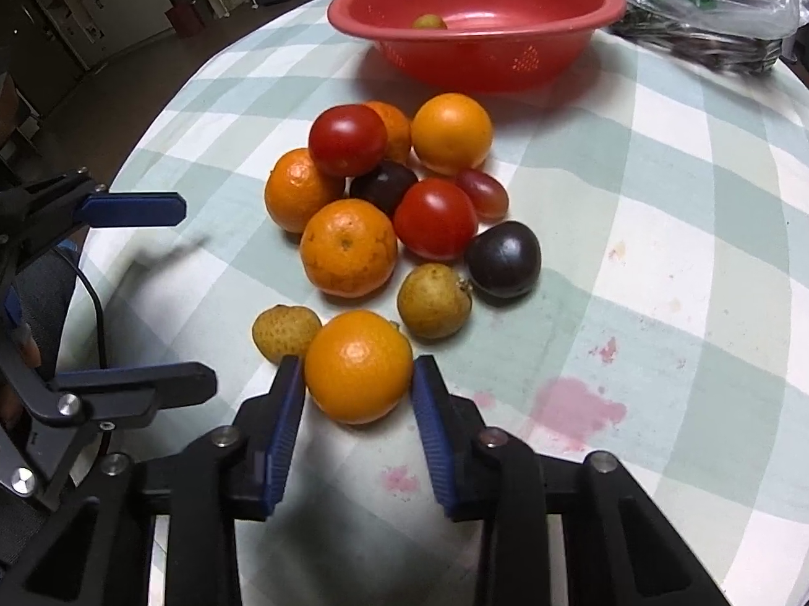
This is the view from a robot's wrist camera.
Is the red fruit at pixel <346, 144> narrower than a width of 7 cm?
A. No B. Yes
B
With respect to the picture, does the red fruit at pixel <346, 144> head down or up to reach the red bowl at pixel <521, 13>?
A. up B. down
A
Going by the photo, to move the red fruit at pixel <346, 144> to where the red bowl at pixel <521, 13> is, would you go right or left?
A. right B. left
A
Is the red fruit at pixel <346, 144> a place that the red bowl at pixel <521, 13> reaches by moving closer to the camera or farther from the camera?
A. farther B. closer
B
